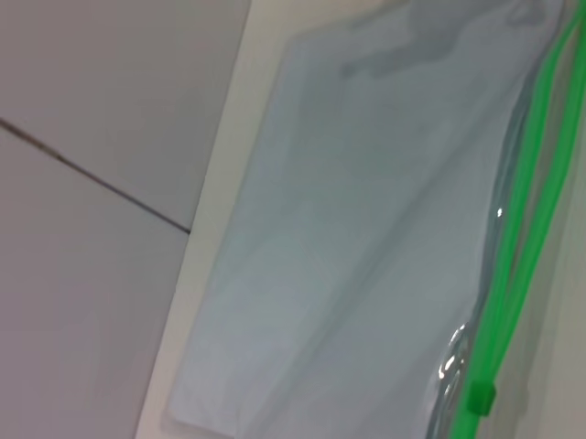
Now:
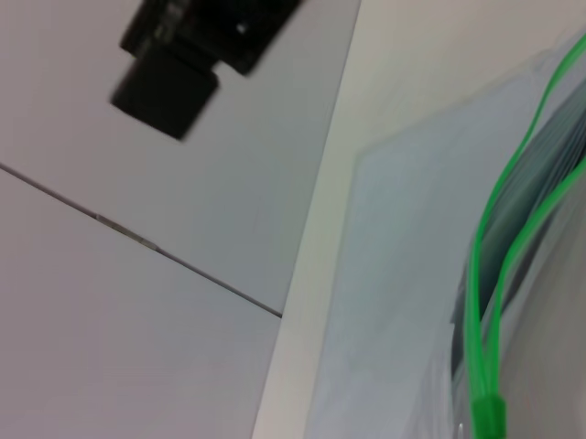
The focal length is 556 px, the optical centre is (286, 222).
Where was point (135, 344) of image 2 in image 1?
[37, 257]
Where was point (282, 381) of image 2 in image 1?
[190, 295]
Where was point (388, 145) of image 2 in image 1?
[303, 64]
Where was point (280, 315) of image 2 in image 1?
[188, 232]
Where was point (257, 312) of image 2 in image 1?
[165, 227]
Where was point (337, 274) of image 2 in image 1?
[248, 192]
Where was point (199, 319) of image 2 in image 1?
[105, 233]
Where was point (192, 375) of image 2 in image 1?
[98, 289]
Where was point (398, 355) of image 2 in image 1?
[308, 269]
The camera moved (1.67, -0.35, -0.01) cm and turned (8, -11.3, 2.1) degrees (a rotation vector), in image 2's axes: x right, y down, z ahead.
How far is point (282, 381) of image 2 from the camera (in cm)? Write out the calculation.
In image 1: (190, 295)
Lens distortion: small
Corrected for the turn = (190, 295) rotated by (-8, 11.3, -2.1) degrees = (304, 376)
Shift in x = 304 - 282 = 22 px
Pixels from centre = 304 - 286 = 18 px
Depth = (focal length * move right - pixels from centre * move ahead) / shift = (556 * 1.67 - 18 * (-0.01)) / 22 = (928.52 - (-0.18)) / 22 = 928.7 / 22 = 42.2 cm
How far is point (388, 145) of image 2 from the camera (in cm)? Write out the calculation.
In image 1: (303, 64)
Lens distortion: small
Corrected for the turn = (303, 64) rotated by (-8, 11.3, -2.1) degrees = (408, 140)
Shift in x = 408 - 388 = 20 px
Pixels from centre = 408 - 286 = 122 px
Depth = (focal length * move right - pixels from centre * move ahead) / shift = (556 * 1.67 - 122 * (-0.01)) / 20 = (928.52 - (-1.22)) / 20 = 929.74 / 20 = 46.5 cm
